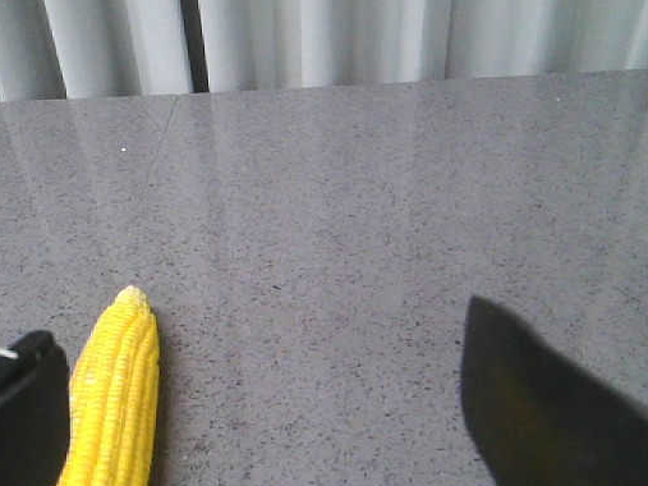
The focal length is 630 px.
**Question:** Find the gripper displacement, left-right and up-down in the camera view, that aligns it with the corn at column 113, row 418. In centimetres, please.
**Answer:** 7.3 cm to the left / 13.6 cm down

**Question:** What's the z-distance of the corn at column 113, row 418 from the camera (centimetres)?
**Answer:** 30.5 cm

